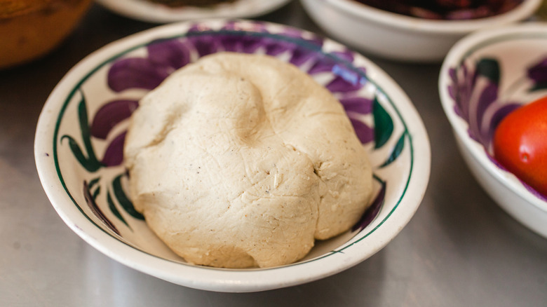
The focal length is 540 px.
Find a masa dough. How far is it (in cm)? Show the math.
Location: (244, 162)
Endpoints: (126, 141), (370, 187)
Size in the image = sqrt((370 - 126)^2 + (187 - 141)^2) = 248 px
Real size ≈ 12.5 cm
Distance from the camera = focal length * real size / size in the image = 540 * 12.5 / 248 = 27.2 cm
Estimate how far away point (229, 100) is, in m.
0.28
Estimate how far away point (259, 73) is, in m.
0.30
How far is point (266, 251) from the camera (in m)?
0.26
